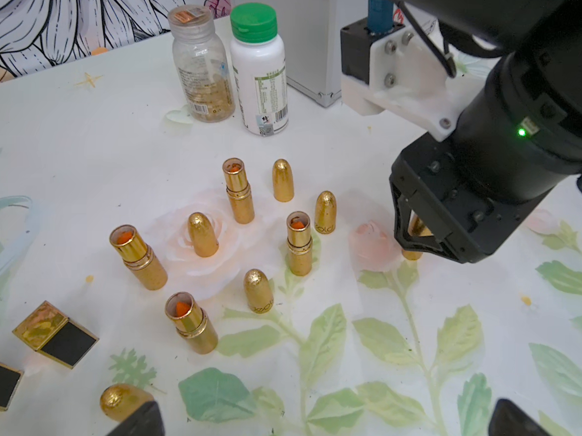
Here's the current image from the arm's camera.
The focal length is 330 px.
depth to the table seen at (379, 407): 214 millimetres
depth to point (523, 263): 269 millimetres
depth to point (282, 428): 212 millimetres
